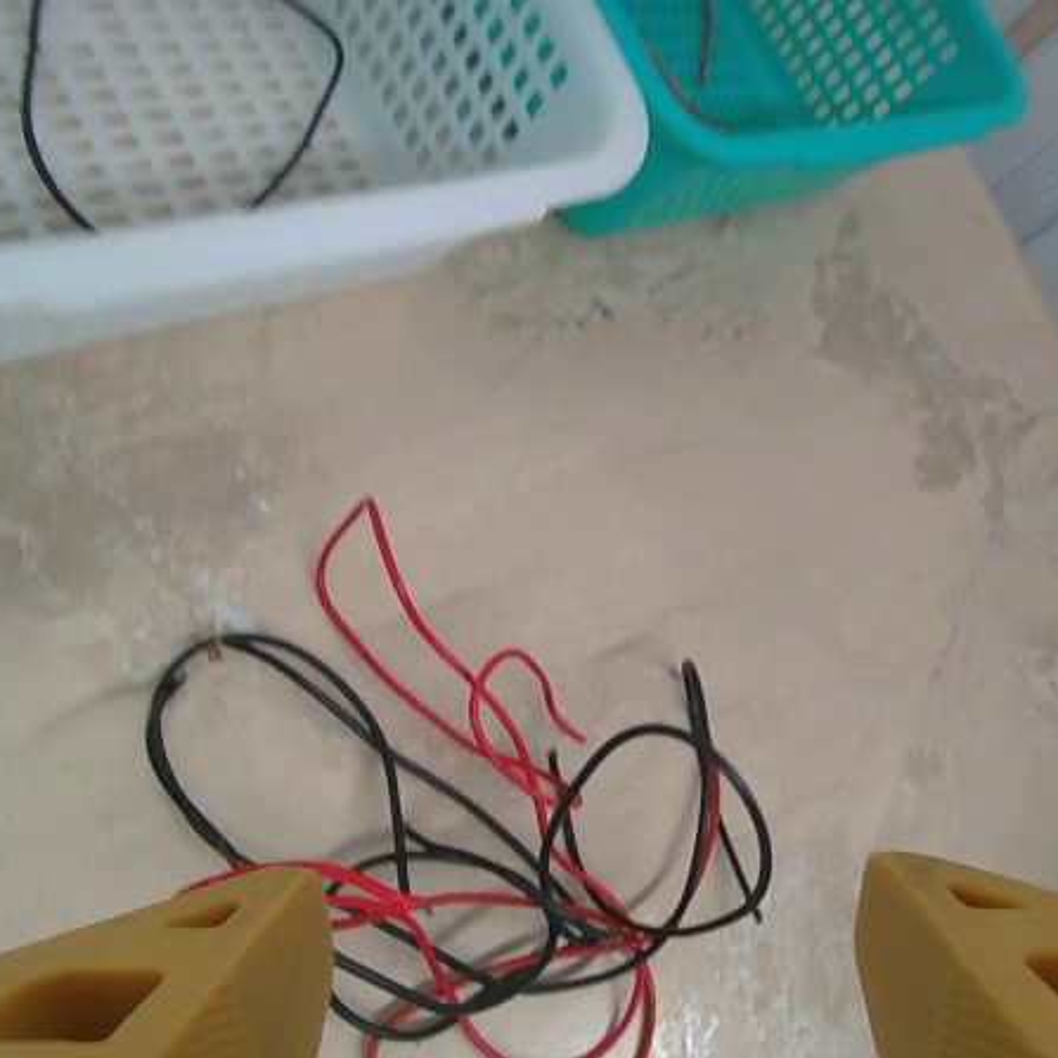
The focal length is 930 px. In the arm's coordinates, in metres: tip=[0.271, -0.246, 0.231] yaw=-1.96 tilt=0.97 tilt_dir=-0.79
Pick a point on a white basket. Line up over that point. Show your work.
White basket: pixel (484, 117)
Where the gripper would land: (223, 934)
Error right in the image ≈ 0.038 m
Error up in the image ≈ 0.278 m
Image right, in the arm's axes = (cos(yaw), sin(yaw)) = (cos(-1.96), sin(-1.96)) = (-0.379, -0.925)
Image up, in the arm's axes = (-sin(yaw), cos(yaw)) = (0.925, -0.379)
Move = error right * image right + error up * image up = 0.038 * (-0.379, -0.925) + 0.278 * (0.925, -0.379) = (0.243, -0.141) m
Goal = tip + move = (0.271, -0.246) + (0.243, -0.141) = (0.514, -0.387) m
Length of the move = sqrt(0.243^2 + (-0.141)^2) = 0.281 m
Lined up before the move (within 0.02 m)? 0.281 >= 0.02, so no
